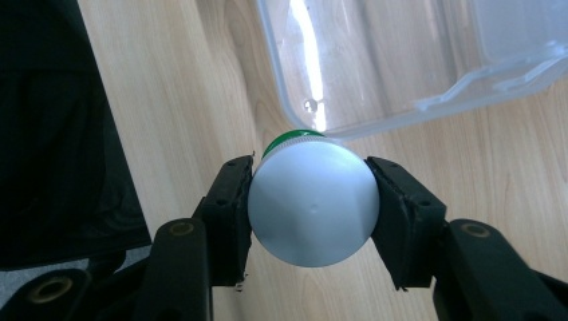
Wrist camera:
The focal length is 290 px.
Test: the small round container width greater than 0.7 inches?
Yes
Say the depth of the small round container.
The camera sees the small round container at a depth of 3.4 inches.
